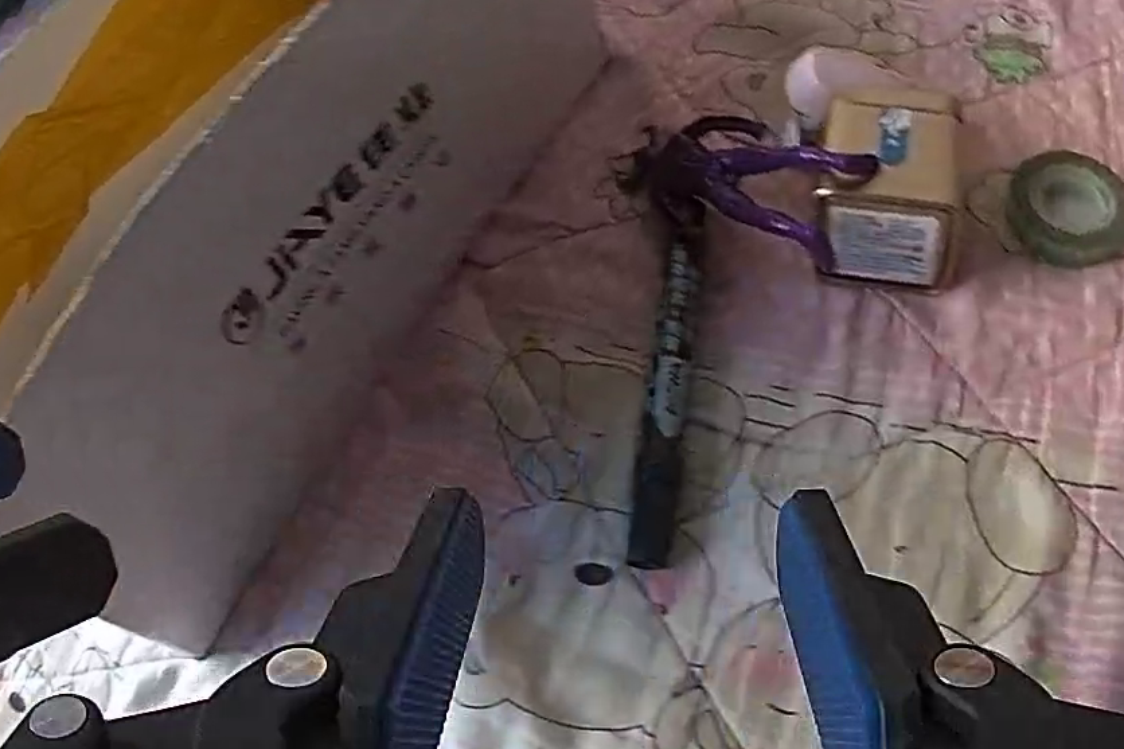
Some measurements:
Sweeping sideways from the photo's centre, which direction gets you to the edge without ever passing the small brown box at column 893, row 225, left or right?
Answer: Left
Should a centred tool travel away from or towards the left side of the frame to grab the small brown box at column 893, row 225?
Answer: Away from
